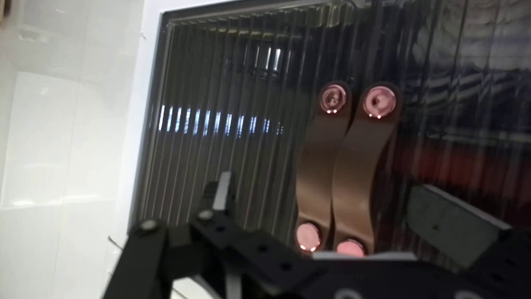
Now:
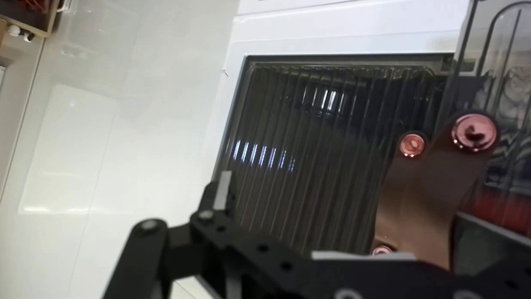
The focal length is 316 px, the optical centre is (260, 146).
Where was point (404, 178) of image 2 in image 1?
[325, 140]
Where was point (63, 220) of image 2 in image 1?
[42, 213]
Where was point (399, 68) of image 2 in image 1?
[319, 5]
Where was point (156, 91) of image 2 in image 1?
[116, 70]
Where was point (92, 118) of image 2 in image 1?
[58, 105]
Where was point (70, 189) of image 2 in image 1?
[45, 180]
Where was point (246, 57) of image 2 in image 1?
[162, 14]
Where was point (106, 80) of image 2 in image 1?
[66, 63]
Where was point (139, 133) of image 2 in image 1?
[104, 116]
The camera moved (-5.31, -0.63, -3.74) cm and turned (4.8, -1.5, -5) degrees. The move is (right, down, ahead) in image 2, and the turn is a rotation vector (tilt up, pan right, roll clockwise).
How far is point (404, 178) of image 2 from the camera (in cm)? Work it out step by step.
In image 1: (325, 140)
Lens distortion: small
With the camera's turn undone = (325, 140) rotated by (-4.8, 1.5, 5) degrees = (333, 173)
Parallax in x = 333 − 404 = -71 px
Pixels from centre = 333 − 260 = 73 px
Depth = (focal length × move right − pixels from centre × move ahead) / parallax = (316 × (-5.31) − 73 × (-3.74)) / (-71) = (-1677.96 − (-273.02)) / (-71) = -1404.94 / (-71) = 19.8 cm
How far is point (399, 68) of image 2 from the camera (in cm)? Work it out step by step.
In image 1: (319, 5)
Lens distortion: small
With the camera's turn undone = (319, 5) rotated by (-4.8, 1.5, 5) degrees = (336, 41)
Parallax in x = 336 − 399 = -63 px
Pixels from centre = 336 − 260 = 76 px
Depth = (focal length × move right − pixels from centre × move ahead) / parallax = (316 × (-5.31) − 76 × (-3.74)) / (-63) = (-1677.96 − (-284.24)) / (-63) = -1393.72 / (-63) = 22.1 cm
